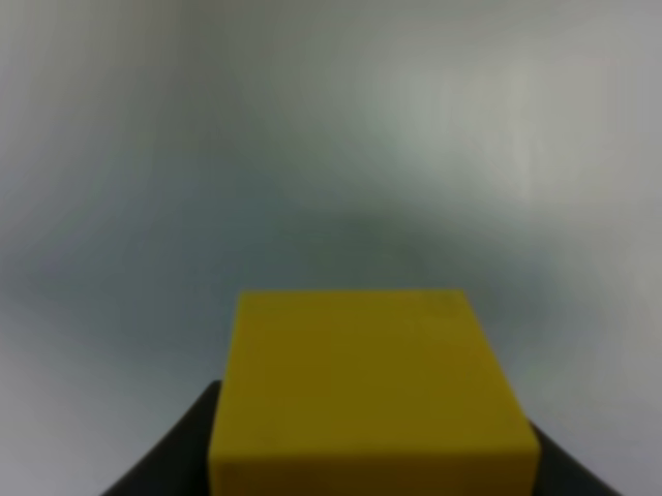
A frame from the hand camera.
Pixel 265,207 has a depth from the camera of 6 in.
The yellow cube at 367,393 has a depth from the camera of 4 in.
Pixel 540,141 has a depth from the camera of 6 in.
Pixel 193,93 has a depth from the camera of 6 in.
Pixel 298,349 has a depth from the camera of 4 in.
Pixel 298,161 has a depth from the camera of 6 in.
